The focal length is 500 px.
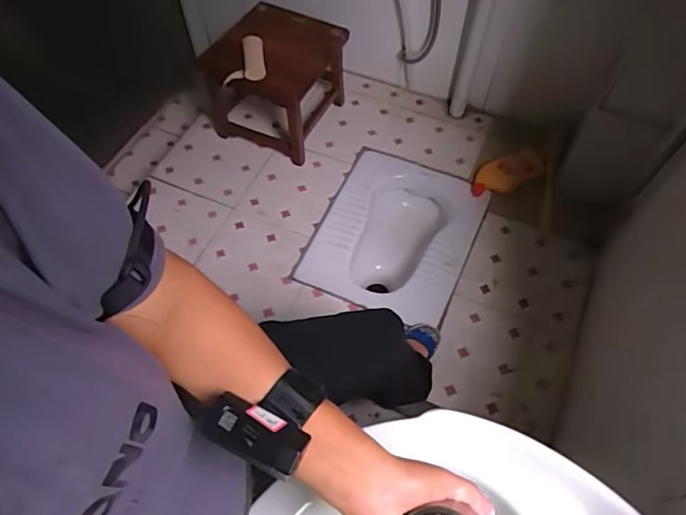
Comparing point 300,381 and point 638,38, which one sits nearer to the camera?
point 300,381

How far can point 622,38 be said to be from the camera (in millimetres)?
1164

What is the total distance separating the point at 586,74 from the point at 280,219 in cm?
89.3

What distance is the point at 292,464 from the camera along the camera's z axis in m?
0.316

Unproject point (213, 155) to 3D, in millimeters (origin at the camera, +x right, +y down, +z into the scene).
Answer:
(-399, -314, 1533)

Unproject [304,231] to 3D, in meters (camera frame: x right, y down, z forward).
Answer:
(-0.108, -0.074, 1.416)

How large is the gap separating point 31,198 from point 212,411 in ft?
0.586

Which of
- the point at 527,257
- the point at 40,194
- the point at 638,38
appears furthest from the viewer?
the point at 527,257

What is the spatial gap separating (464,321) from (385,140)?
63.9 cm

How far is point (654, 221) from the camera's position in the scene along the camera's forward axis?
132.2 centimetres

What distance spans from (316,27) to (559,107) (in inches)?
27.80

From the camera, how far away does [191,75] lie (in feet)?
5.933

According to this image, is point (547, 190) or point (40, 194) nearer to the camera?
point (40, 194)

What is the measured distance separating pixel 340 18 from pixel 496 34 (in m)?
0.515

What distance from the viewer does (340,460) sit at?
0.363 metres

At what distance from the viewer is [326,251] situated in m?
1.388

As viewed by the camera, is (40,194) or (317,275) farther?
(317,275)

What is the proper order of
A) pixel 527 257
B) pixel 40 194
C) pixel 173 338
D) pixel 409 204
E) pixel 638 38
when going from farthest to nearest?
1. pixel 409 204
2. pixel 527 257
3. pixel 638 38
4. pixel 173 338
5. pixel 40 194

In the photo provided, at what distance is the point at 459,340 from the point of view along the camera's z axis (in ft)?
4.125

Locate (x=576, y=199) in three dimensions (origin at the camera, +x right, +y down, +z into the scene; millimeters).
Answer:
(648, -161, 1387)

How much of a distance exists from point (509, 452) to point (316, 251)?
0.899 m

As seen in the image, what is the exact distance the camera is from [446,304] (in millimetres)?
1312

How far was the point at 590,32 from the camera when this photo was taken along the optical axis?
120.8cm
